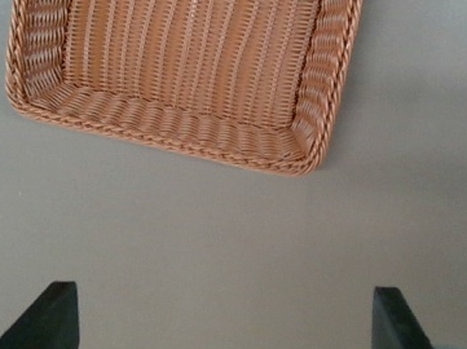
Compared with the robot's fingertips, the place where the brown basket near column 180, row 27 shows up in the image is higher.
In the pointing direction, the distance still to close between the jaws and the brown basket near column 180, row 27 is 0.411 m.
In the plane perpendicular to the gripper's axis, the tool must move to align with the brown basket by 0.077 m to the left and 0.135 m up.
